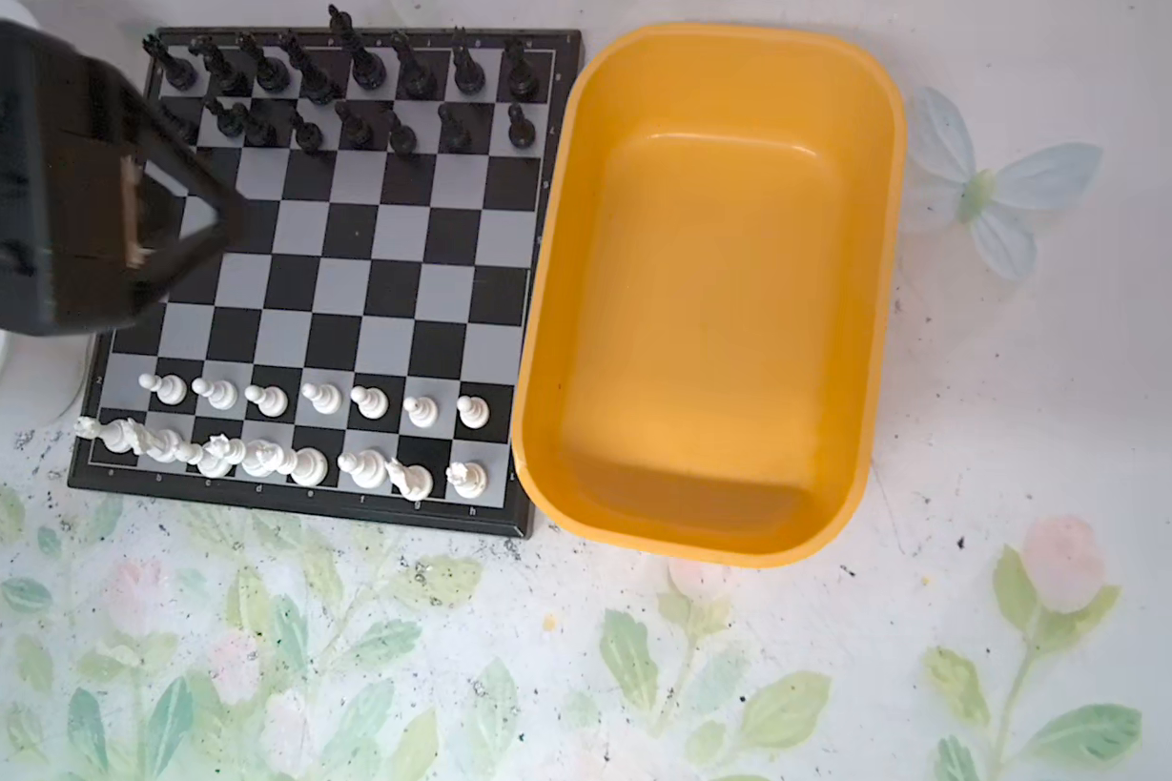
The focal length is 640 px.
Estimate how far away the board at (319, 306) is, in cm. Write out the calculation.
True size ≈ 26.7 cm
Edges: (298, 511), (347, 53)
Apparent size = √((347 − 298)² + (511 − 53)²) = 461 px
Distance = focal length × true size ÷ apparent size = 640 × 26.7 ÷ 461 = 37.1 cm
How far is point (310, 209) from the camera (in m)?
0.388
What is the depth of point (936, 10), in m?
0.377
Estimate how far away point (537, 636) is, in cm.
35.6
